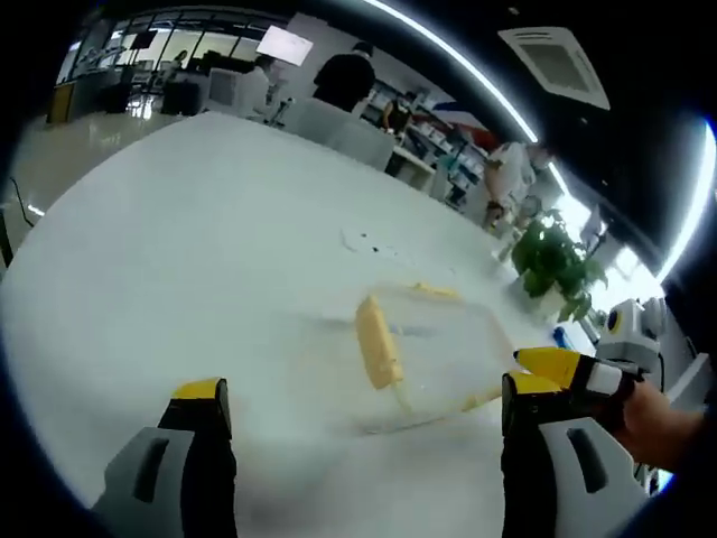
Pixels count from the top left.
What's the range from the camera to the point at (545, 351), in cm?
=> approx. 13.4 cm
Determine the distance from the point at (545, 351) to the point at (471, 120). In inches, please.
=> approx. 238.0 in
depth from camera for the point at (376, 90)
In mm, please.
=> approx. 3712 mm
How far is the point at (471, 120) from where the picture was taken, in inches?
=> approx. 173.7 in
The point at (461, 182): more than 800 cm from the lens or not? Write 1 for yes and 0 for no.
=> 0
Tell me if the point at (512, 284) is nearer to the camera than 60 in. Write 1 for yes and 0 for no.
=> 1
